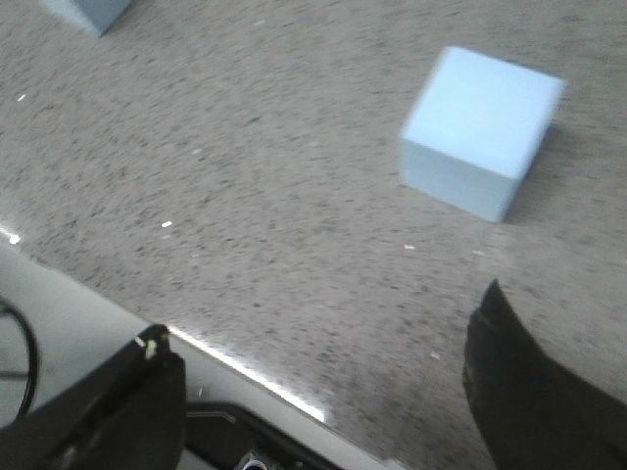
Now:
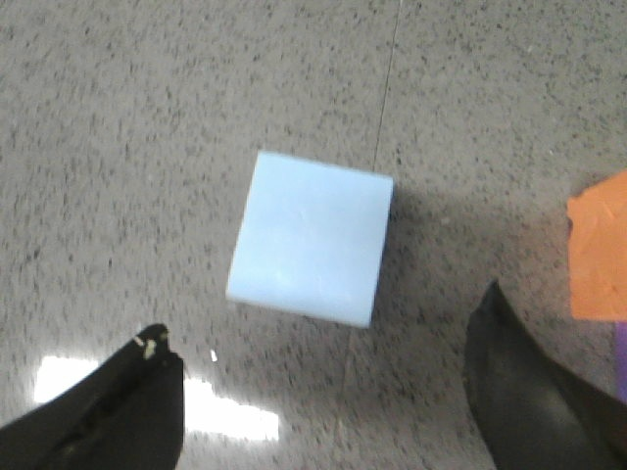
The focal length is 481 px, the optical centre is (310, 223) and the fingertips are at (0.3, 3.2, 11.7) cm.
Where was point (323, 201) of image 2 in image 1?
[497, 88]
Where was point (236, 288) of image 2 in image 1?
[413, 135]
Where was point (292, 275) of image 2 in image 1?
[458, 133]
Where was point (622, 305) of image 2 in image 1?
out of view
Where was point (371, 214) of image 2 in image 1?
[536, 102]
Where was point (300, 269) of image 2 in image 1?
[466, 130]
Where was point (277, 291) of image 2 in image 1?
[444, 142]
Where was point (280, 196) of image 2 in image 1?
[462, 79]
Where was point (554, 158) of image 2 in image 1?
out of view
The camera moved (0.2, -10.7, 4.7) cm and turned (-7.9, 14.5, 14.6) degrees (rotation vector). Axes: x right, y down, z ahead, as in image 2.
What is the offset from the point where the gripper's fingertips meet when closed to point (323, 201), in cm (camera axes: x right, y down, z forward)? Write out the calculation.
Match in image 1: (497, 88)
Lens distortion: small
Corrected for the turn = (497, 88) rotated by (7.9, -14.5, -14.6) degrees = (327, -5)
Parallax in y = -5 − 201 = -206 px
Pixels from centre = -5 − 223 = -228 px
Depth = (focal length × move down − pixels from centre × move ahead) ÷ parallax = (481 × (-10.7) − (-228) × 4.7) ÷ (-206) = (-5146.7 − (-1071.6)) ÷ (-206) = -4075.1 ÷ (-206) = 19.8 cm
Right of the camera = (x − centre x) × depth ÷ focal length = (323 − 310) × 19.8 ÷ 481 = 0.5 cm
Down from the camera = (y − centre y) × depth ÷ focal length = (201 − 223) × 19.8 ÷ 481 = -0.9 cm
Offset = (right, down, depth) − fingertips = (0.5, -0.9, 19.8) − (0.3, 3.2, 11.7) = (0.2, -4.1, 8.1) cm
Is that point where the fingertips would close? no
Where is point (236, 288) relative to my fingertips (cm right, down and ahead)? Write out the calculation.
Match in image 1: (413, 135)
Lens distortion: small
Corrected for the turn = (413, 135) rotated by (7.9, -14.5, -14.6) degrees = (258, 58)
Parallax in y = 58 − 288 = -230 px
Pixels from centre = 58 − 223 = -165 px
Depth = (focal length × move down − pixels from centre × move ahead) ÷ parallax = (481 × (-10.7) − (-165) × 4.7) ÷ (-230) = (-5146.7 − (-775.5)) ÷ (-230) = -4371.2 ÷ (-230) = 19.0 cm
Right of the camera = (x − centre x) × depth ÷ focal length = (236 − 310) × 19.0 ÷ 481 = -2.9 cm
Down from the camera = (y − centre y) × depth ÷ focal length = (288 − 223) × 19.0 ÷ 481 = 2.6 cm
Offset = (right, down, depth) − fingertips = (-2.9, 2.6, 19.0) − (0.3, 3.2, 11.7) = (-3.2, -0.6, 7.3) cm
Is that point where the fingertips would close? no
